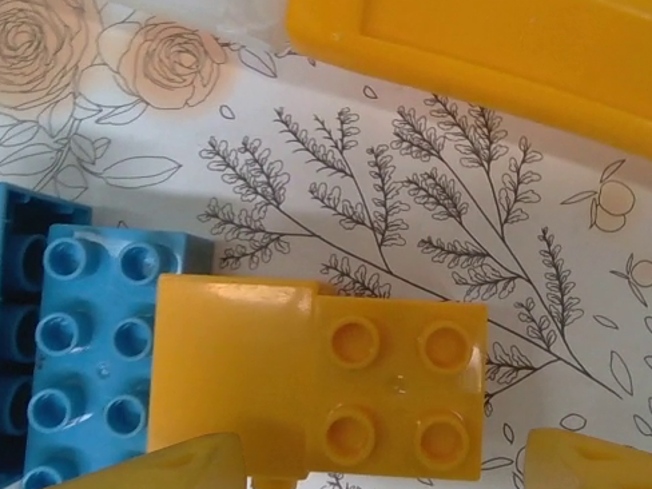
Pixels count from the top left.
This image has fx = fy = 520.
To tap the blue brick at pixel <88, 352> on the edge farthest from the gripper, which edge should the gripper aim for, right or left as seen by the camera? left
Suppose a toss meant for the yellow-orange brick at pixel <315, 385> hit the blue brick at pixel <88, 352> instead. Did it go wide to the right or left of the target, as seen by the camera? left
